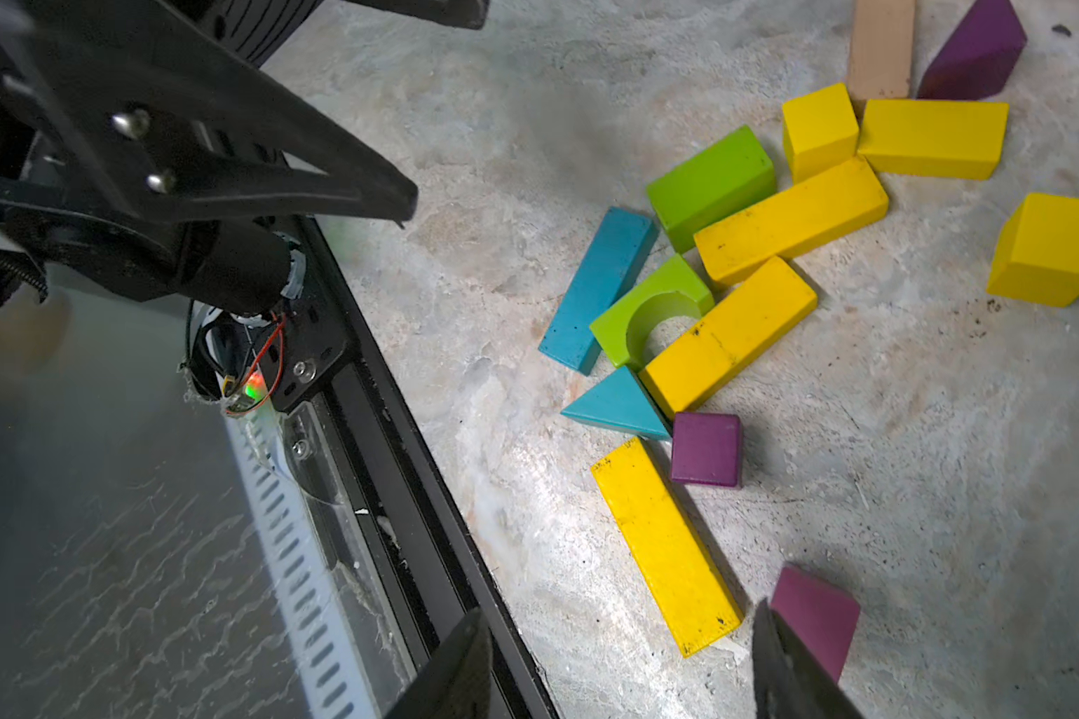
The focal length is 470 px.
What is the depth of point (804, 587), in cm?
18.8
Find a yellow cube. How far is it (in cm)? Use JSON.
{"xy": [1048, 263], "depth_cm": 19.4}
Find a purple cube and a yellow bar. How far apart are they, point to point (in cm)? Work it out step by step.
Purple cube: at (707, 435), depth ≈ 21.5 cm
Yellow bar: at (693, 598), depth ≈ 21.3 cm
Offset in the image plane ≈ 6.9 cm
Depth offset = 21.5 − 21.3 = 0.2 cm
Straight-line distance = √(offset in the image plane² + depth offset²) = √(6.9² + 0.2²) = 6.9 cm
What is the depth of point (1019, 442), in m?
0.204
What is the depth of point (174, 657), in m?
0.307
